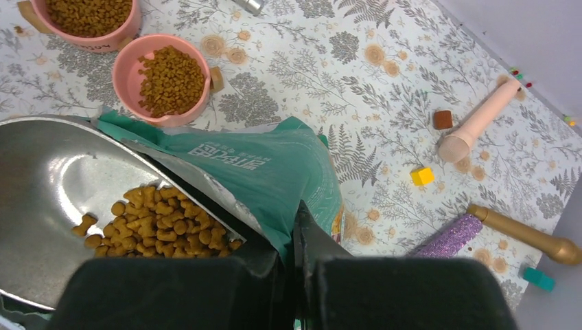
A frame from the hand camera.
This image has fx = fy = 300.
**Give the depth of the surface at (114, 128) relative to the camera. Report lengths in inches. Return JSON.**
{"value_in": 4.7}

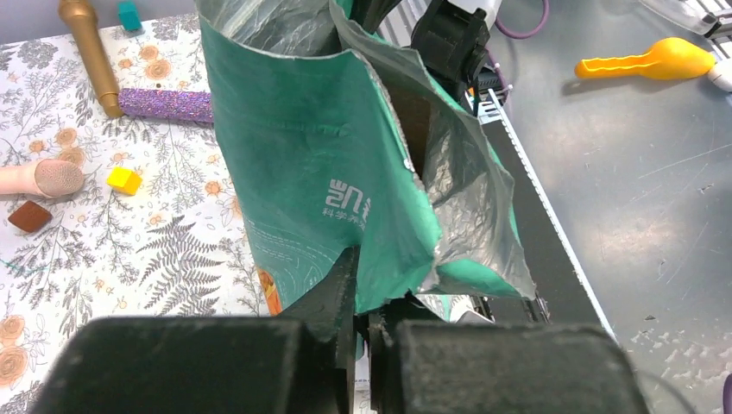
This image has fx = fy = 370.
**Give the depth of the surface at (702, 365) relative to the camera. Report lengths in inches. Return JSON.**
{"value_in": 16.1}

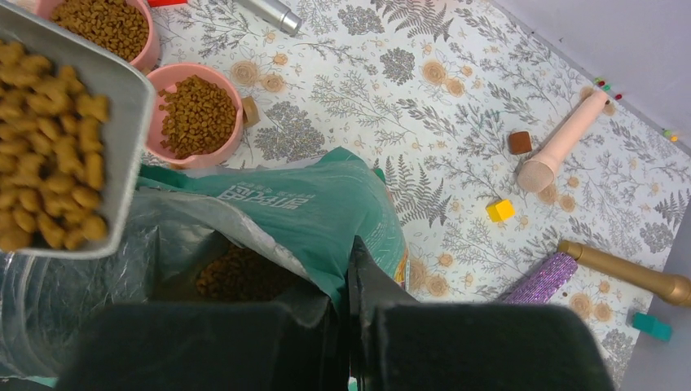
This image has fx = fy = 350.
**Give the depth of the surface at (156, 80) relative to the camera. Report lengths in inches. Return JSON.**
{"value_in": 16.6}

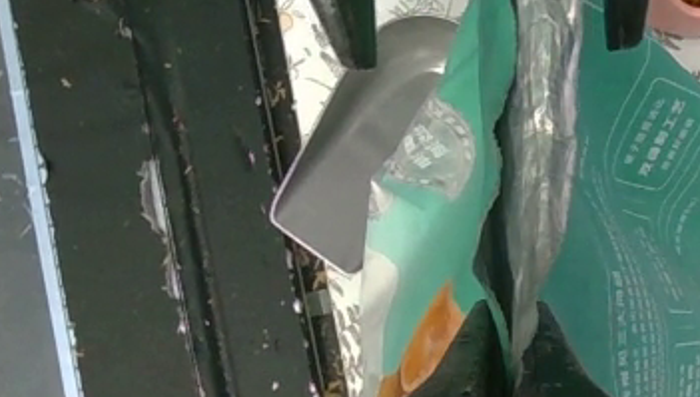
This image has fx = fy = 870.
**Give the depth of the surface at (132, 232) relative to the camera. Report lengths in inches. Return JSON.**
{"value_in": 19.2}

